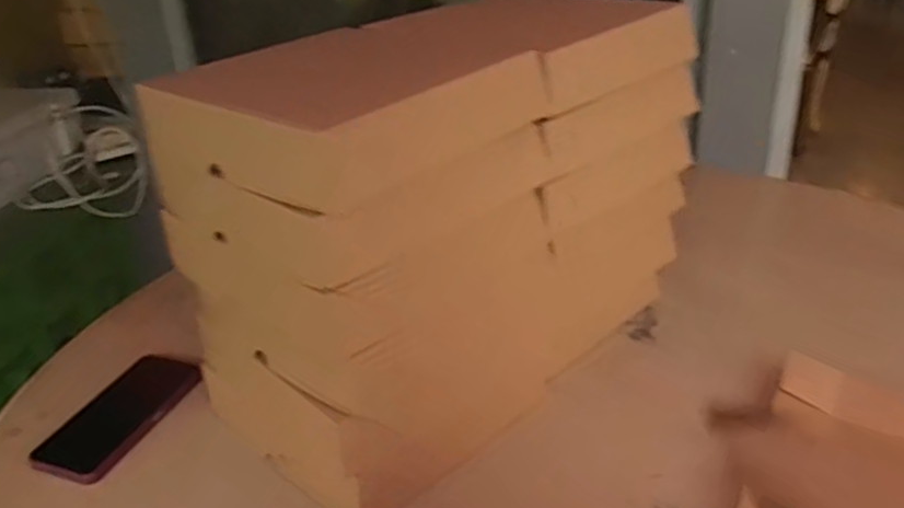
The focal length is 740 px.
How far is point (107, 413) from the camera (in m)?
0.698
